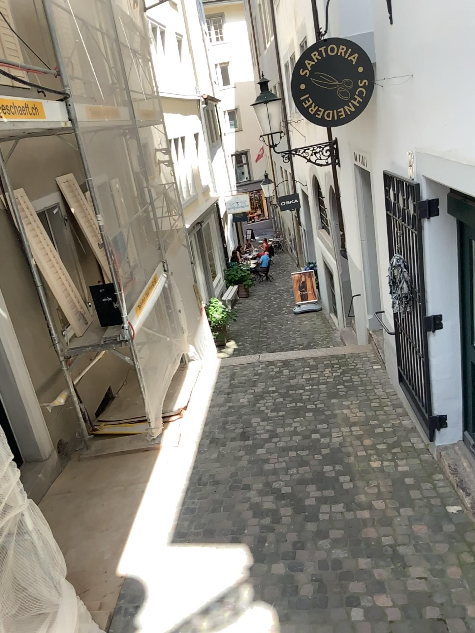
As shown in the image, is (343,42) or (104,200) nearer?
(343,42)

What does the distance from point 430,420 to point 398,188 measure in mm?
1882

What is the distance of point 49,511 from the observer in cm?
439

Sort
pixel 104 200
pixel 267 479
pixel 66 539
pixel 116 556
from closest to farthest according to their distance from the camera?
pixel 116 556 → pixel 66 539 → pixel 267 479 → pixel 104 200

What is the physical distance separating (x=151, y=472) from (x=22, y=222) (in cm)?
255

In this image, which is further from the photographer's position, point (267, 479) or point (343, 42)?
point (267, 479)

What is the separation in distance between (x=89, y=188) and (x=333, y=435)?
3190 mm

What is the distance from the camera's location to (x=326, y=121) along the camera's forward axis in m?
3.89

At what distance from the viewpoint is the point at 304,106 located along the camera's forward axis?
13.0ft

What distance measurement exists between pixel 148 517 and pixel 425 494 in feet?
6.86

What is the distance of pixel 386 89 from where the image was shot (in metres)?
3.91

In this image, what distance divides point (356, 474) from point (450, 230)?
205 centimetres

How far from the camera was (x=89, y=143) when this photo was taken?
4.71 meters

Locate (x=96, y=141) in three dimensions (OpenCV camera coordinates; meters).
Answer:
(-1.30, -1.59, 4.83)

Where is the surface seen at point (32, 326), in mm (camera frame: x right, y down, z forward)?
(-1925, 110, 4914)

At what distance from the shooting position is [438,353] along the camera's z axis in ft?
13.1

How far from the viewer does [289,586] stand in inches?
124

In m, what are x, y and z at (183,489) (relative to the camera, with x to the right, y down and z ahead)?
(-0.47, 1.47, 4.43)

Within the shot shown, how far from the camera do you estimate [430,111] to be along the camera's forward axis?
9.77ft

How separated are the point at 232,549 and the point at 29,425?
7.74 ft

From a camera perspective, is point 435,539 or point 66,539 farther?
point 66,539

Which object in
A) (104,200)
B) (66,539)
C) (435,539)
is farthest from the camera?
(104,200)

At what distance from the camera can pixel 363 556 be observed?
3.31 meters
